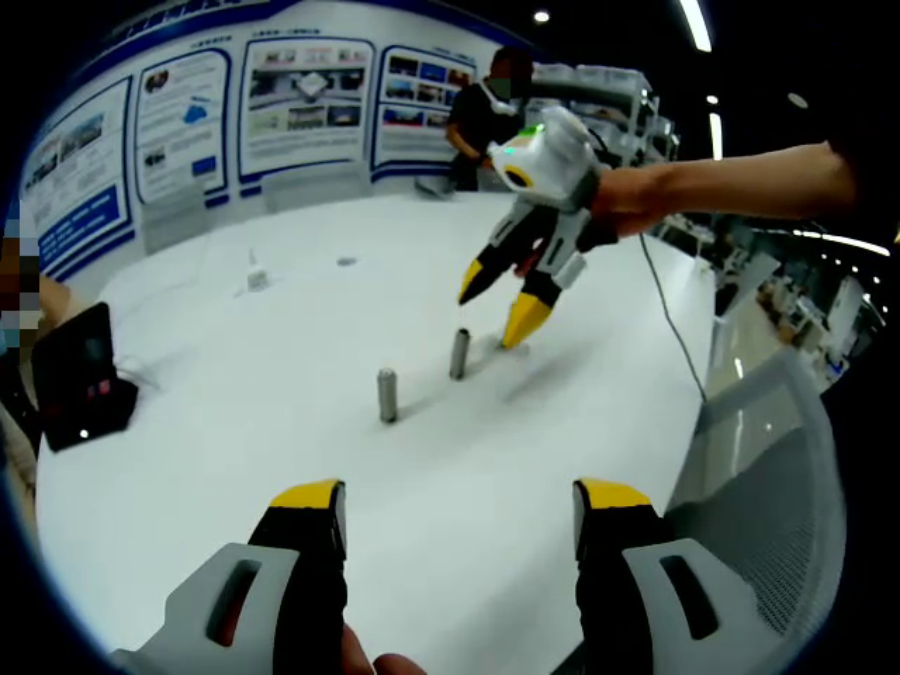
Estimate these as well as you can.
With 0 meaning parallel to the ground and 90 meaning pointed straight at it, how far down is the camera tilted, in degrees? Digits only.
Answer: 36
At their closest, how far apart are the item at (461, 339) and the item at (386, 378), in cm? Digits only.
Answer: 7.4
